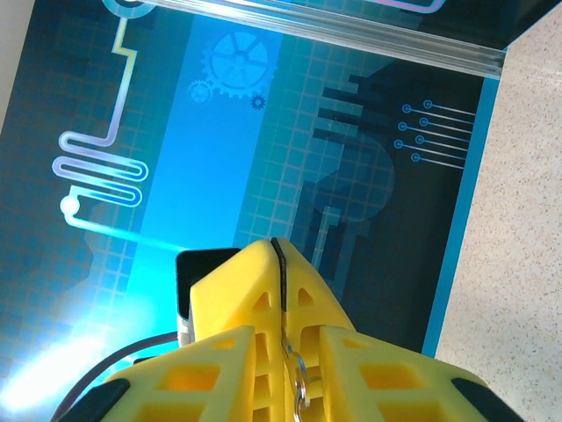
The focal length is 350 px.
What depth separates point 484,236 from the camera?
1.740ft

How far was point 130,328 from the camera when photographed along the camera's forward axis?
69.2 centimetres

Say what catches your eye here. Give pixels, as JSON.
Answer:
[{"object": "small ring", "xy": [299, 381]}]

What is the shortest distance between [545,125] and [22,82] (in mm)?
951

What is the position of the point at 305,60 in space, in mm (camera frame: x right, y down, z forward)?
(47, -314, 698)

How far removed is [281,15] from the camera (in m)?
0.681

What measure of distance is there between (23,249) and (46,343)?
200 millimetres

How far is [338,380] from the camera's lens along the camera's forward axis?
0.064m

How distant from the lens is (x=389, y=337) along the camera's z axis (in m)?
0.672

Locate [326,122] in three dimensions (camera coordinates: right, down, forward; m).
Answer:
(0.088, -0.185, 0.692)

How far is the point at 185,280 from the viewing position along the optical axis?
0.186 metres

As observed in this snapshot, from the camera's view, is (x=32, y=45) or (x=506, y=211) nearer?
(x=506, y=211)

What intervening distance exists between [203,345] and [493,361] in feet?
1.600

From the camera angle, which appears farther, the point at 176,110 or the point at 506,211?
the point at 176,110

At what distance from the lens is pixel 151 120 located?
70.6 centimetres

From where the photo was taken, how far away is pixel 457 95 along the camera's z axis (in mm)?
682

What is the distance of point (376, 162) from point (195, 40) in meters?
0.449
